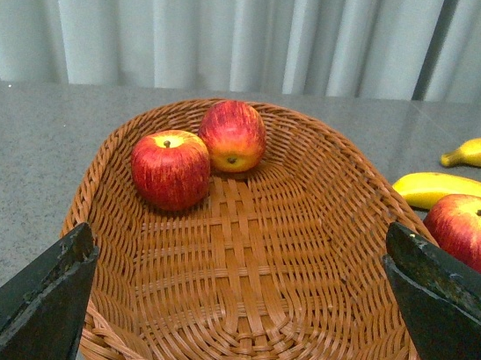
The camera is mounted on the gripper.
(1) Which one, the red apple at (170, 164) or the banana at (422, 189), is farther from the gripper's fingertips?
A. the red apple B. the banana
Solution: B.
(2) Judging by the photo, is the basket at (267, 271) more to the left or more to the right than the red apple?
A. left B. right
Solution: B.
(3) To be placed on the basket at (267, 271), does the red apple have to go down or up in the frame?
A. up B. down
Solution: B.
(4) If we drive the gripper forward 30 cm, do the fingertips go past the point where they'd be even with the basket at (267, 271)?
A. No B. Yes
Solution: B.
